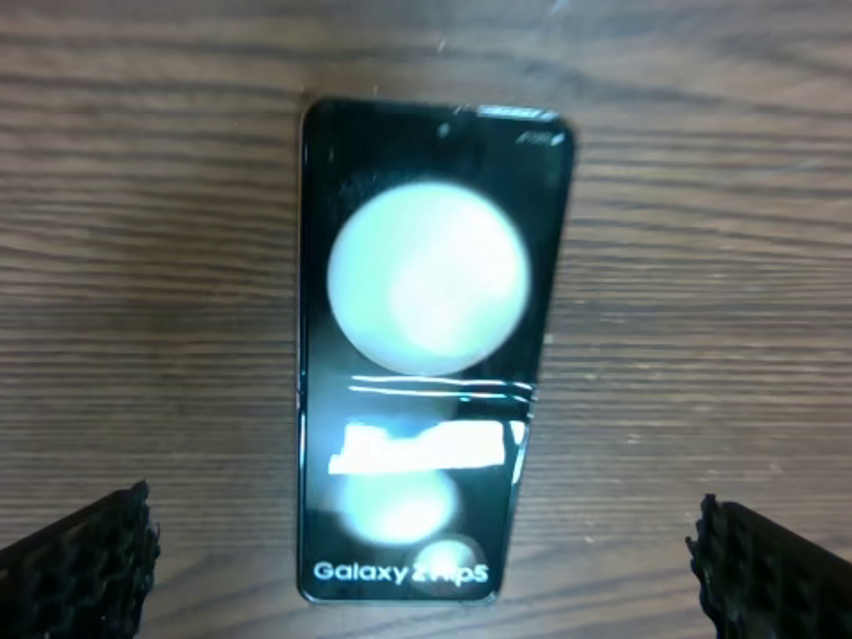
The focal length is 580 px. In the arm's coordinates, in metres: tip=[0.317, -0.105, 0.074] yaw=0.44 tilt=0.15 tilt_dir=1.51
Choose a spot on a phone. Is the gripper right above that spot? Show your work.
Phone: at (430, 355)
Spot straight below the gripper: (409, 352)
Gap right in the picture ≈ 0.006 m
Gap up in the picture ≈ -0.001 m
Picture right, in the arm's axes = (cos(yaw), sin(yaw)) = (cos(0.44), sin(0.44)) = (0.905, 0.426)
Picture up, in the arm's axes = (-sin(yaw), cos(yaw)) = (-0.426, 0.905)
Move = gap right × picture right + gap up × picture up = 0.006 × (0.905, 0.426) + (-0.001) × (-0.426, 0.905) = (0.006, 0.002) m
Target = tip + move = (0.317, -0.105) + (0.006, 0.002) = (0.323, -0.103) m
Length of the move = √(0.006² + 0.002²) = 0.006 m
Lined up (within 0.02 m)? 0.006 < 0.02, so yes
